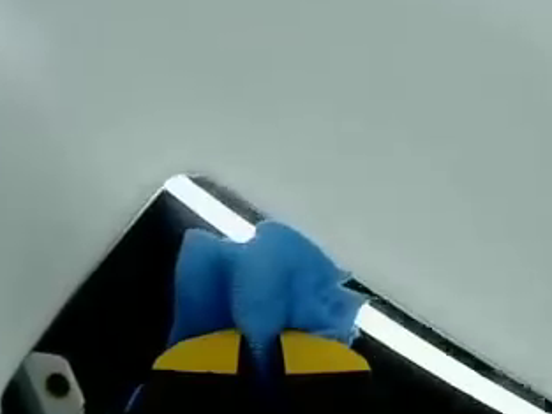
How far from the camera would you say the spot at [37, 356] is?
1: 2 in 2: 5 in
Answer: 2
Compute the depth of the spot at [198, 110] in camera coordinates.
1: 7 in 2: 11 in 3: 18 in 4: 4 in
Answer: 1
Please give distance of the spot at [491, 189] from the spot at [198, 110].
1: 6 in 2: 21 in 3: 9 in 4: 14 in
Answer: 1
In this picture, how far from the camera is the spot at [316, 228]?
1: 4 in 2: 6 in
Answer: 2
